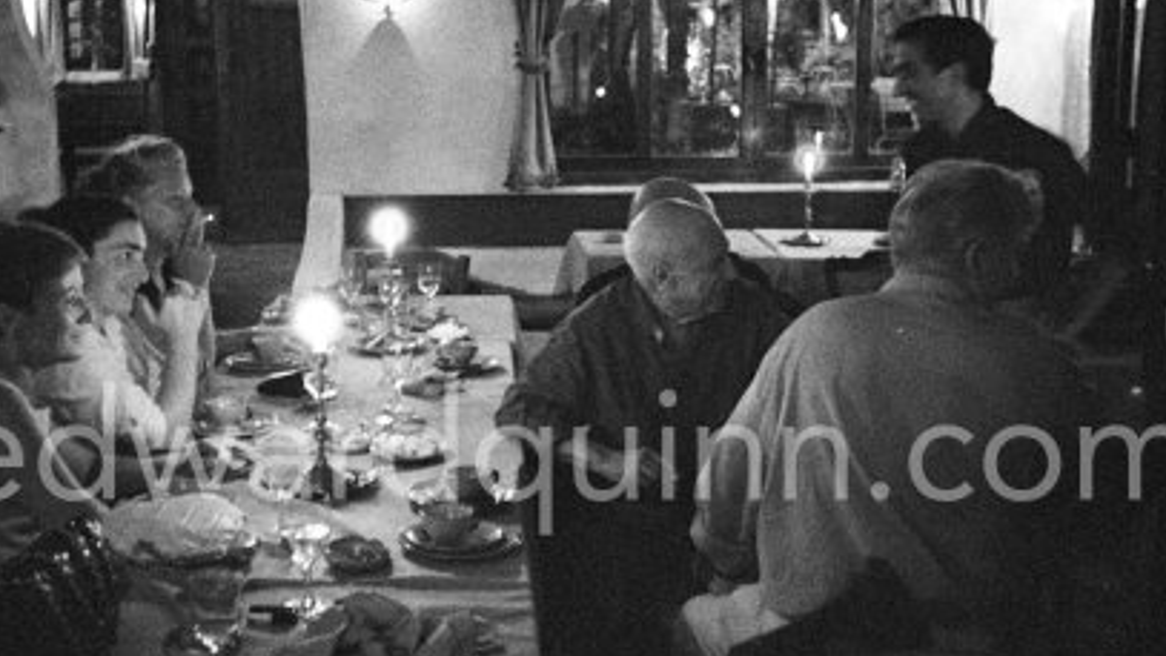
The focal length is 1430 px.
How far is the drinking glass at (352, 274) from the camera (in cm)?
570.9
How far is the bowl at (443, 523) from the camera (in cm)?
252.1
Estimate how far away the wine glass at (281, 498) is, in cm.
256.6
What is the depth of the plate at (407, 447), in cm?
322.5
